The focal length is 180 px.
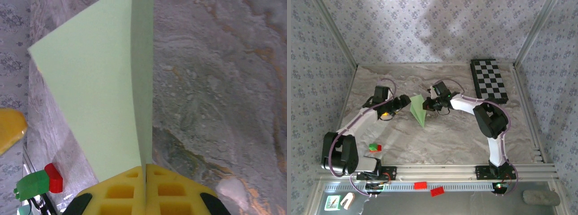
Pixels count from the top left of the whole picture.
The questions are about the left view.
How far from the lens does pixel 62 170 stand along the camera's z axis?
1.105 ft

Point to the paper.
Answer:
(103, 98)

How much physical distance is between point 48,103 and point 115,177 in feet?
1.147

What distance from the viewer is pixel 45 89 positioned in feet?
1.239

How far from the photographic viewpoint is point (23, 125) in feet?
0.524

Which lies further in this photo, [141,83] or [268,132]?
[268,132]

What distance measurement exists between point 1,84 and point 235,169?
0.564 metres

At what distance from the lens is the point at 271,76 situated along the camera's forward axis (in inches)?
3.92

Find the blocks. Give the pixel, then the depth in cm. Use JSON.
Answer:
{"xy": [38, 181], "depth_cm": 32.6}

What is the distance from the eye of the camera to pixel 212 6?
0.395 ft

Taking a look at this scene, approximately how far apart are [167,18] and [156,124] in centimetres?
9.3

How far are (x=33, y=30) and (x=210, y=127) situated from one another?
0.459 metres

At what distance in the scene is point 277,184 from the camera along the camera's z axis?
0.101m

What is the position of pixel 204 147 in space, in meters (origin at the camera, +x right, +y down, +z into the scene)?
(0.046, 0.030, 0.131)

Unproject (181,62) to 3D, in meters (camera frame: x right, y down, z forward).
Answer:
(0.030, -0.036, 0.140)

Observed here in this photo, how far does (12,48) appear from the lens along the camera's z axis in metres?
0.446

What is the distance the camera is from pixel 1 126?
0.155 meters

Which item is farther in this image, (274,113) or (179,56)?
(179,56)

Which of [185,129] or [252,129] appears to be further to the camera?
[185,129]
